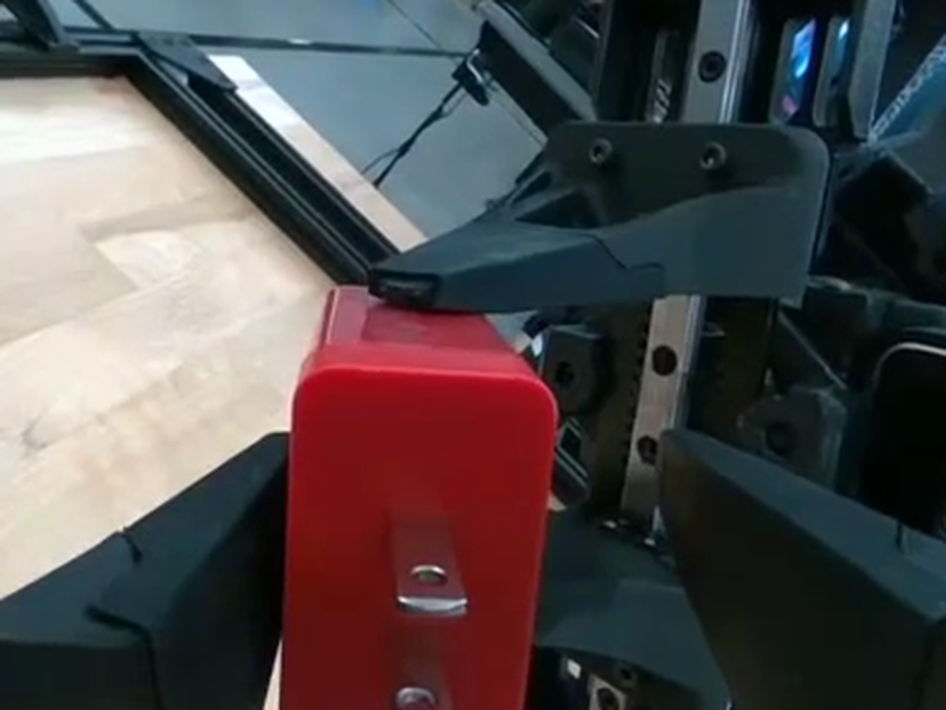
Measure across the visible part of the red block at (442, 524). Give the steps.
True span ≈ 2.7 cm
Endpoints: (289, 515), (543, 531)
Span in pixels = √((543 - 289)² + (531 - 515)²) = 255 px
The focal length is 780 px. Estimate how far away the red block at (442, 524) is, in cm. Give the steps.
Depth = focal length · true span / span in pixels = 780 · 2.7 / 255 = 8.3 cm
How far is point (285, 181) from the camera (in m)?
0.551
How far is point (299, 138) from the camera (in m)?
0.641
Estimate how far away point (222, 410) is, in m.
0.377
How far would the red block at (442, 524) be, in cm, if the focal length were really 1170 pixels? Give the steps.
Depth = focal length · true span / span in pixels = 1170 · 2.7 / 255 = 12.4 cm
